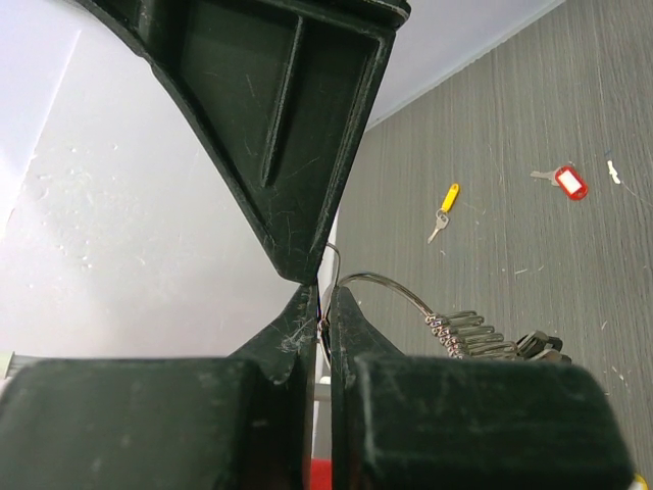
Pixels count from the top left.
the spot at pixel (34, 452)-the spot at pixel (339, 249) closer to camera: spot at pixel (34, 452)
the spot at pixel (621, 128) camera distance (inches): 17.5
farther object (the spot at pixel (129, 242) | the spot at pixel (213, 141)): spot at pixel (129, 242)
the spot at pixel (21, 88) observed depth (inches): 24.8
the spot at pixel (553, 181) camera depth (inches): 19.5
